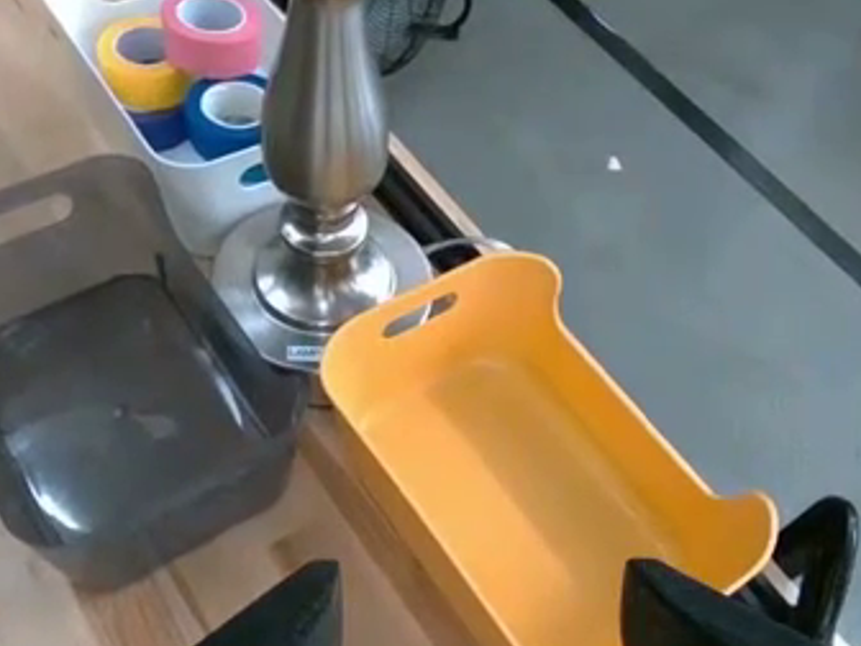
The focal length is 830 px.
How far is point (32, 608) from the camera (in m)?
0.398
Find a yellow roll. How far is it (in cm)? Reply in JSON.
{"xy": [147, 80], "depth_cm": 51.2}
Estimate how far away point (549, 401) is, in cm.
47.4
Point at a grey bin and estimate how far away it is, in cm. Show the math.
Pixel: (124, 411)
Opposite edges: (15, 185), (203, 541)
Size in the image = sqrt((203 - 15)**2 + (541 - 185)**2) = 403 px
Real size ~ 20.7 cm
Depth = focal length * real size / size in the image = 830 * 20.7 / 403 = 42.6 cm
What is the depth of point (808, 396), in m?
1.620
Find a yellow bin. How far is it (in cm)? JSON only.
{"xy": [534, 488], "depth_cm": 45.4}
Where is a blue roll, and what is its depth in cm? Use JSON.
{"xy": [226, 101], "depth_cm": 51.0}
